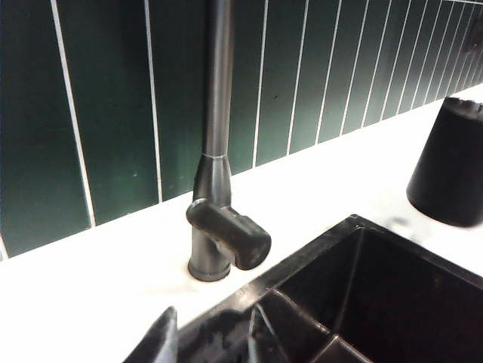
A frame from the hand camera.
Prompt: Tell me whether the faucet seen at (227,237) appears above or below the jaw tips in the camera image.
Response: above

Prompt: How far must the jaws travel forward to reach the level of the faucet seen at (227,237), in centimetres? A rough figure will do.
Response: 16 cm

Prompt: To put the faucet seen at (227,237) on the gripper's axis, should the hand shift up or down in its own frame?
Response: down

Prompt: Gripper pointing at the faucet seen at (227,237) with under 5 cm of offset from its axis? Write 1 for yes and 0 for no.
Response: 0

